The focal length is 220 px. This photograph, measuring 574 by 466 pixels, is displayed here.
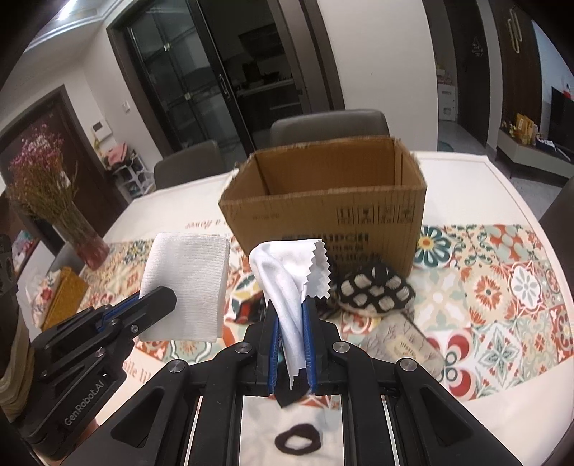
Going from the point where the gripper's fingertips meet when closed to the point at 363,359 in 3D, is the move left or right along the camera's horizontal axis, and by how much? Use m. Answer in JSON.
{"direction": "right", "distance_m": 0.025}

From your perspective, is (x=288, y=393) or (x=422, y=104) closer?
(x=288, y=393)

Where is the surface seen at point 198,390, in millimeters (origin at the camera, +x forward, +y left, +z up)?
(62, 33, -51)

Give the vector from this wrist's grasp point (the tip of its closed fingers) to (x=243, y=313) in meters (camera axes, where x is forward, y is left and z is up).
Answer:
(0.189, 0.072, -0.064)

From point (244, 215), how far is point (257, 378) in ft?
0.676

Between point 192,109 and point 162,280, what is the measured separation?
1800 millimetres

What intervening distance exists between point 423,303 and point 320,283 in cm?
21.2

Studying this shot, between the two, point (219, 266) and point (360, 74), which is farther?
point (360, 74)

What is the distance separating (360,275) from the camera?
0.774 feet

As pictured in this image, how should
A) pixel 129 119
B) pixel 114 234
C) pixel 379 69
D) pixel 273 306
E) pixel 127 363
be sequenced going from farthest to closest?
pixel 129 119
pixel 379 69
pixel 114 234
pixel 127 363
pixel 273 306

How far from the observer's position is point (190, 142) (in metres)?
1.631

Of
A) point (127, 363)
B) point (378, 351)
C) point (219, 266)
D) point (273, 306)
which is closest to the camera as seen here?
point (273, 306)

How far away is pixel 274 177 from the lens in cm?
36.7

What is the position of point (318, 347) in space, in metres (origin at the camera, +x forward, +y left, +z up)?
(0.077, -0.010, -0.038)

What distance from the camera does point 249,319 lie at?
310mm

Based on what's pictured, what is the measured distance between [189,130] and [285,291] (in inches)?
76.40

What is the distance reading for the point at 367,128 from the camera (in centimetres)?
54.3

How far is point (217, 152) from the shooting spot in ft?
2.281

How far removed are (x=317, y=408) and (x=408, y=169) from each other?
30.7 centimetres

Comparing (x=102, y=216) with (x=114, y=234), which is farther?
(x=102, y=216)

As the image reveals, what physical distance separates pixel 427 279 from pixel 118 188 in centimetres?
245.0

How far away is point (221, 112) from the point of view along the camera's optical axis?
1.387 meters

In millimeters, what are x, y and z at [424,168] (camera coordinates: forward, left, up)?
(449, -331, 194)

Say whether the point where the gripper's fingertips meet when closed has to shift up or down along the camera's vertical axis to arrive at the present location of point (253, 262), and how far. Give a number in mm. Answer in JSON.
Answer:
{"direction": "up", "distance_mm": 28}

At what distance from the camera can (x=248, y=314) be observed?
1.034ft

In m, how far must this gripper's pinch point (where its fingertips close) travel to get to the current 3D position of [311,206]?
0.122

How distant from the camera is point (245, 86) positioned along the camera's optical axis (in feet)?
9.683
